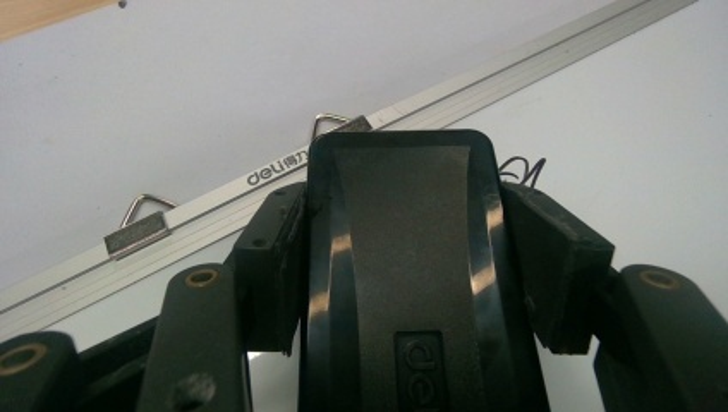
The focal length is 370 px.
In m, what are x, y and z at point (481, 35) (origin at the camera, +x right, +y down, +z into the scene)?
(0.054, -0.079, 0.171)

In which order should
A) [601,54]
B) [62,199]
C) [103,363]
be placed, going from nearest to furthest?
[103,363] < [62,199] < [601,54]

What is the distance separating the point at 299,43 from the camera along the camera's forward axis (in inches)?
6.75

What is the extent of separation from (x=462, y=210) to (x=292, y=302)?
4.4cm

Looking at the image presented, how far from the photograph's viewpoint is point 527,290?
8.1 centimetres

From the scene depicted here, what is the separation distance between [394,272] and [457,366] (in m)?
0.022

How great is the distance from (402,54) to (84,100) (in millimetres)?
140

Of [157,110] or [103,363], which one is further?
[157,110]

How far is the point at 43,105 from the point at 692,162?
0.862 ft

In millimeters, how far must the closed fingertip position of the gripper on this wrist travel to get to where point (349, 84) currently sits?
74

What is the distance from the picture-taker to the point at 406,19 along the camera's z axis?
0.177 m

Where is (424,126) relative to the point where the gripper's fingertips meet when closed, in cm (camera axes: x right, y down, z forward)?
(1.2, -3.1, 2.2)

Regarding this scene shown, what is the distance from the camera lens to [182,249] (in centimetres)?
11.4

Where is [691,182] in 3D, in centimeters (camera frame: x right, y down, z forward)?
(11.9, -0.9, 13.5)

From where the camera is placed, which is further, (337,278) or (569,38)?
(569,38)

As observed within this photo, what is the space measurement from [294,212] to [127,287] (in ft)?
0.213

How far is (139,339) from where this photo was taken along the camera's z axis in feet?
0.214

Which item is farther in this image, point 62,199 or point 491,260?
point 62,199

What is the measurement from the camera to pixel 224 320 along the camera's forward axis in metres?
0.058

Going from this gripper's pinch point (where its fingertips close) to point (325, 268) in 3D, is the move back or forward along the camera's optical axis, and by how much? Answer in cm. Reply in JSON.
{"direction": "back", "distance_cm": 3.0}

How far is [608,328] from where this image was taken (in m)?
0.065

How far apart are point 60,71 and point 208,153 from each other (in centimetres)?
8.9

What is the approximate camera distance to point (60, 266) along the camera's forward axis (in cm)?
11.2

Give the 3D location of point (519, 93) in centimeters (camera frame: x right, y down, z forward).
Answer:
(6.2, -4.5, 14.8)

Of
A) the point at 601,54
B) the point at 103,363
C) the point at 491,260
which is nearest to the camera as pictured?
the point at 103,363

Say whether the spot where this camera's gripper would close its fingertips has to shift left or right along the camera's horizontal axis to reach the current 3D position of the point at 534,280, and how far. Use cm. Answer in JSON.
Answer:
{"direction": "right", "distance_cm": 2.6}

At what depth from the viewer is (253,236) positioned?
0.073m
